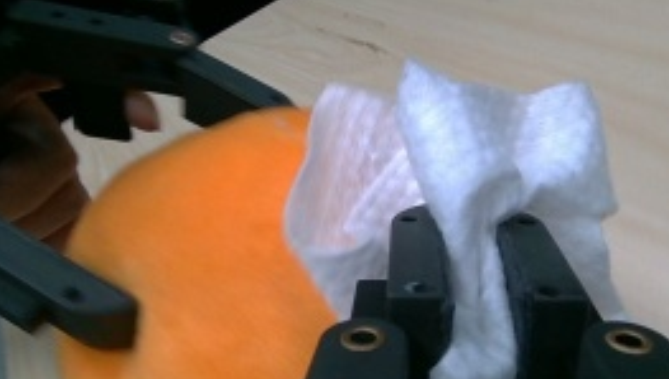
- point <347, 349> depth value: 7 centimeters
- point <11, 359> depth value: 27 centimeters
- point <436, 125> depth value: 9 centimeters
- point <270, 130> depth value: 13 centimeters
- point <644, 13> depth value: 28 centimeters
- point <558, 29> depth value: 31 centimeters
